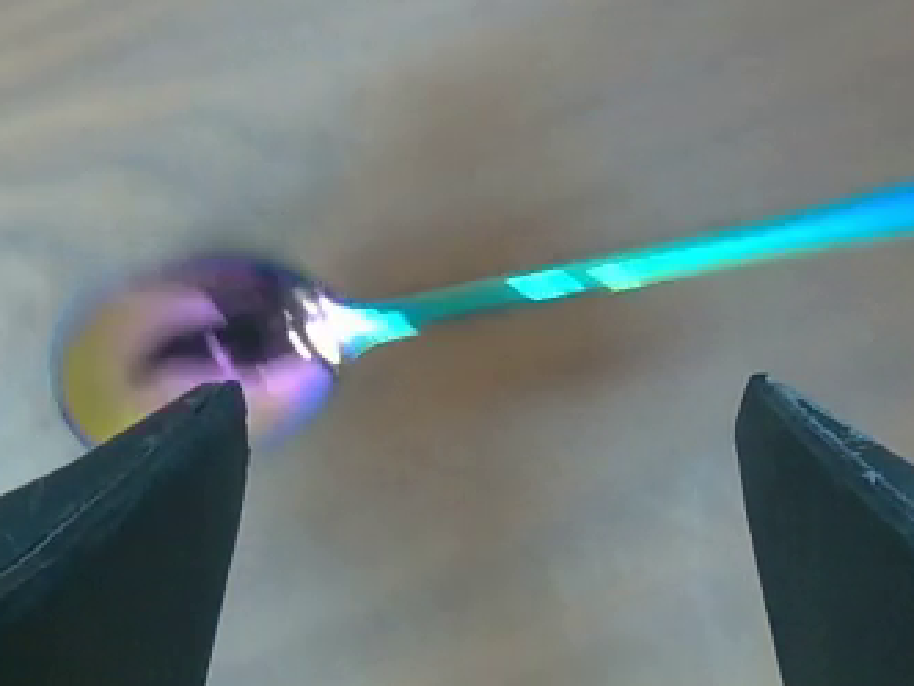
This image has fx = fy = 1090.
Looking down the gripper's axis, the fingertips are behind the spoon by 50 millimetres.
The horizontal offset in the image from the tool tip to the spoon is 49 millimetres to the left.
